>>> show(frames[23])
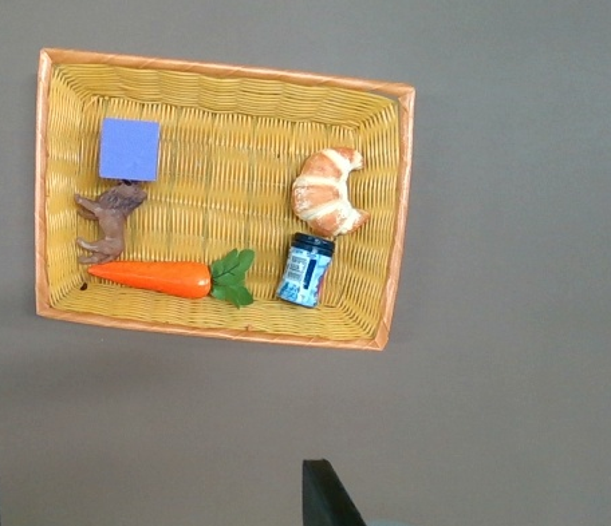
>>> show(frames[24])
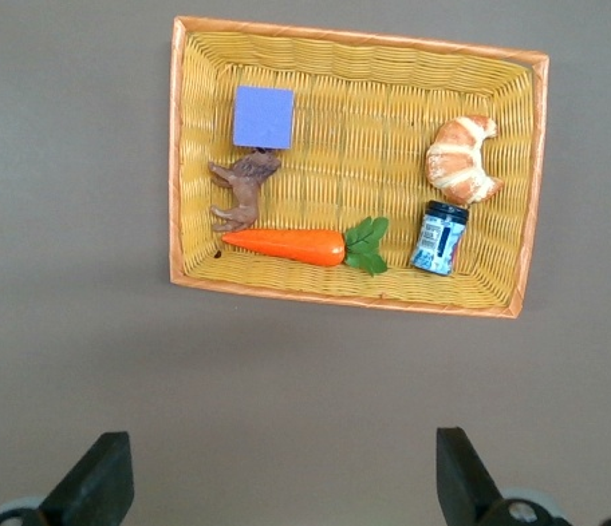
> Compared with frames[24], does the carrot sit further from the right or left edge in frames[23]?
right
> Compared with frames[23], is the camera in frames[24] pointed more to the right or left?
left
